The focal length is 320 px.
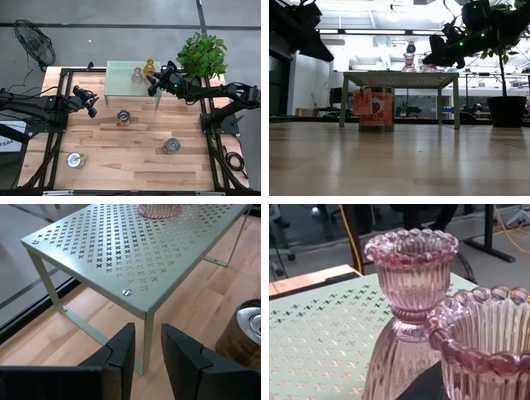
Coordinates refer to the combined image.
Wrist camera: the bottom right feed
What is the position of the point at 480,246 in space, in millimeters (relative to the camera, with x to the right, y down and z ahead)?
(712, -489, 2769)

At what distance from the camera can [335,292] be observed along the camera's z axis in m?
0.560

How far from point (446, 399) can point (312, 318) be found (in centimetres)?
43.7

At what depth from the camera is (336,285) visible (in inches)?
23.01

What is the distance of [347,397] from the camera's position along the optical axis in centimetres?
35.6

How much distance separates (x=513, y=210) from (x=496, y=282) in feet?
5.729

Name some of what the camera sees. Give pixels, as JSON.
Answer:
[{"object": "pink glass holder", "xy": [411, 288]}]

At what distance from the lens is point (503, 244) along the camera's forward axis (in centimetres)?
289.5

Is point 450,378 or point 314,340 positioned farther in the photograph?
point 314,340

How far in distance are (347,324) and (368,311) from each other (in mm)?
43

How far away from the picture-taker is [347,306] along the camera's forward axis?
1.698ft

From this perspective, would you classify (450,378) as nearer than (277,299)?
Yes

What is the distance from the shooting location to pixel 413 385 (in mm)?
84

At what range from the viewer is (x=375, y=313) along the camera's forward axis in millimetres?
496

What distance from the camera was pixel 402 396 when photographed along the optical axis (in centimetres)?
7.7

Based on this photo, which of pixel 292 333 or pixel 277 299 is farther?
pixel 277 299

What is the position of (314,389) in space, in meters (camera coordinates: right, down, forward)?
(-0.090, 0.097, 0.372)

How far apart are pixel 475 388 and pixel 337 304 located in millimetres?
472
